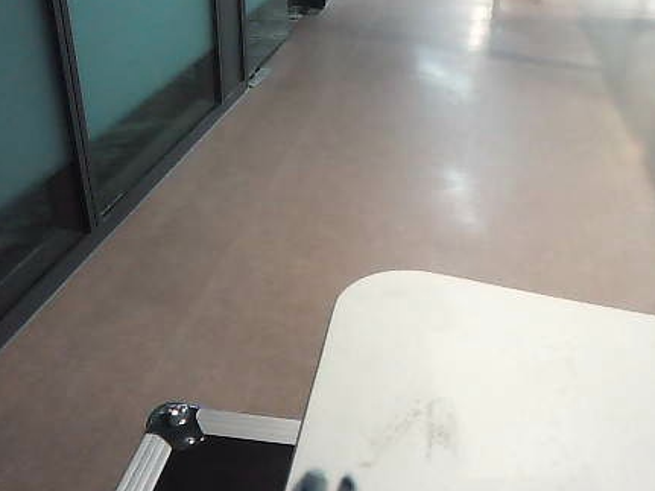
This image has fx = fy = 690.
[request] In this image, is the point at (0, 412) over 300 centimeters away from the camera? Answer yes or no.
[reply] no
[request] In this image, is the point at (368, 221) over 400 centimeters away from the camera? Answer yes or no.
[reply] no
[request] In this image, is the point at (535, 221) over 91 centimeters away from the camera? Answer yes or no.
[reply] yes
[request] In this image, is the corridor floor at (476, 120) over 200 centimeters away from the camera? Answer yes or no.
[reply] yes
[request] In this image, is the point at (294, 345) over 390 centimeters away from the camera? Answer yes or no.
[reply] no
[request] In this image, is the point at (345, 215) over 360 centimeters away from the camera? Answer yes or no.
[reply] no
